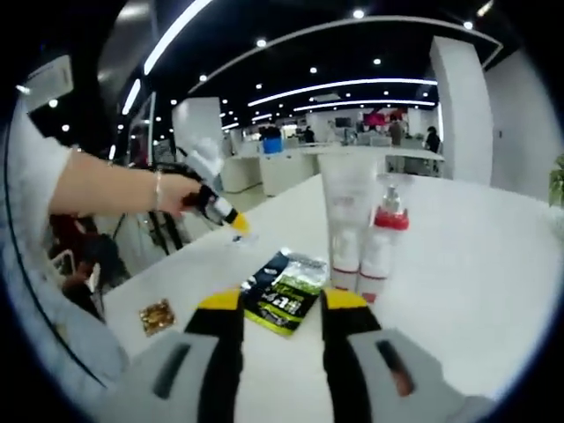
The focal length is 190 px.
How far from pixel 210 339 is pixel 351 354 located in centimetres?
5.6

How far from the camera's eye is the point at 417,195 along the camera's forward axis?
1.328ft

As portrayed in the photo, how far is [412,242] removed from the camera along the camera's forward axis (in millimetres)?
227

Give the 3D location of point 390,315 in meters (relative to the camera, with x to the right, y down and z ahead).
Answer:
(0.099, 0.097, 0.129)

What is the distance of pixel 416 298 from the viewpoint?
148 millimetres

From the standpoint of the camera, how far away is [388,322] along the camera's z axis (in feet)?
0.404

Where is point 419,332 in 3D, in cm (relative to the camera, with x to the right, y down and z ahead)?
(13.5, 12.1, 11.4)

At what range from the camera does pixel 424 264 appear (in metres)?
0.195

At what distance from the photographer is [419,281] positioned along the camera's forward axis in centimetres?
16.8

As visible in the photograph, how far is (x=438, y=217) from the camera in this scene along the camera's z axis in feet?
1.138

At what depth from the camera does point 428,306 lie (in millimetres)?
141

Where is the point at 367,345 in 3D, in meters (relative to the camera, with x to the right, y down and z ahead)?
(0.033, 0.053, 0.052)

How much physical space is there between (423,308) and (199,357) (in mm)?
213

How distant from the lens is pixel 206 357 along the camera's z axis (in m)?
0.047
